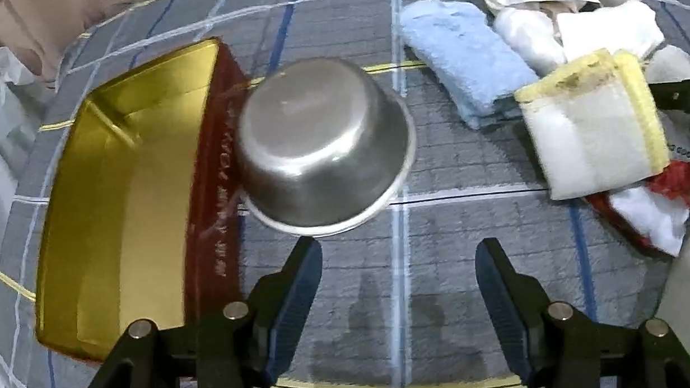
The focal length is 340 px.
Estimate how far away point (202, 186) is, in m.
0.17
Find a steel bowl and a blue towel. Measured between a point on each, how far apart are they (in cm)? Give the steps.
Steel bowl: pixel (326, 144), depth: about 17.9 cm
Blue towel: pixel (451, 38), depth: about 22.1 cm
Offset across the image: about 10.3 cm
Depth offset = 22.1 - 17.9 = 4.2 cm
Distance = sqrt(offset across the image^2 + depth offset^2) = sqrt(10.3^2 + 4.2^2) = 11.1 cm
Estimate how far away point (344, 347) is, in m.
0.16
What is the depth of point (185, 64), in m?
0.24
